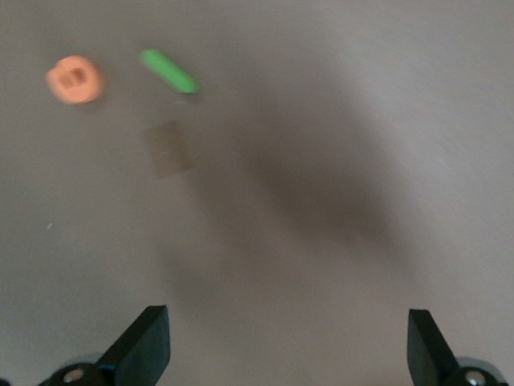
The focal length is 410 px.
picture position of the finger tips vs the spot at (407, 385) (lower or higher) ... higher
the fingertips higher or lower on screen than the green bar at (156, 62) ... lower
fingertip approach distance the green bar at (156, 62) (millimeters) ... 76
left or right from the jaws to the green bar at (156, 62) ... left
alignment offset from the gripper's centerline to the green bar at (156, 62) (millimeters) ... 79 left, 112 up
